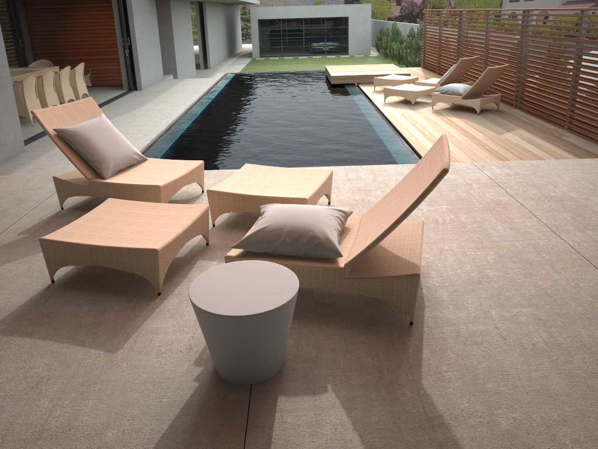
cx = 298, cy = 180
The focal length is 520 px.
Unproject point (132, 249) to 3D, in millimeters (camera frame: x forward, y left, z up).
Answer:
(2868, 923, -382)

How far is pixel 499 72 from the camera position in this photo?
907 centimetres

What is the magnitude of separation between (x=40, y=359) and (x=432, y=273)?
214 centimetres

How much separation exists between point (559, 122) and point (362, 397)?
7.09 metres

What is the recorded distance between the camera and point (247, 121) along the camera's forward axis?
9.10 metres

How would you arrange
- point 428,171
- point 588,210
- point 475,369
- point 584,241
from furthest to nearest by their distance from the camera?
1. point 588,210
2. point 584,241
3. point 428,171
4. point 475,369

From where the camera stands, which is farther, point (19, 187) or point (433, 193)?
point (19, 187)

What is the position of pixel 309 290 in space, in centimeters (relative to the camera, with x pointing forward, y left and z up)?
(294, -6, -62)

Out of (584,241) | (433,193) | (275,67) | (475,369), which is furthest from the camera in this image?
(275,67)

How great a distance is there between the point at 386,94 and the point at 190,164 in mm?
6797

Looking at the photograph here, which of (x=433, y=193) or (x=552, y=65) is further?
(x=552, y=65)

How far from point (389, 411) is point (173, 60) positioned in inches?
645

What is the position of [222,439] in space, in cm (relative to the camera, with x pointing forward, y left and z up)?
(193, 29, -97)

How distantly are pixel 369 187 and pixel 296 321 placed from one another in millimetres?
2165

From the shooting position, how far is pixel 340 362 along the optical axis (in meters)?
2.33

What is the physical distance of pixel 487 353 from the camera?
236 centimetres

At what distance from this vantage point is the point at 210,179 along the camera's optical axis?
16.2 feet

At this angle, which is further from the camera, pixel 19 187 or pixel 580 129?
pixel 580 129

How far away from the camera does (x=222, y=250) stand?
11.4 feet

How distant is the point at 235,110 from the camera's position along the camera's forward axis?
10.2 meters

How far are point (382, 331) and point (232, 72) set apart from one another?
20824 mm

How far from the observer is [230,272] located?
2.35 meters

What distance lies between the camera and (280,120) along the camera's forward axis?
914cm
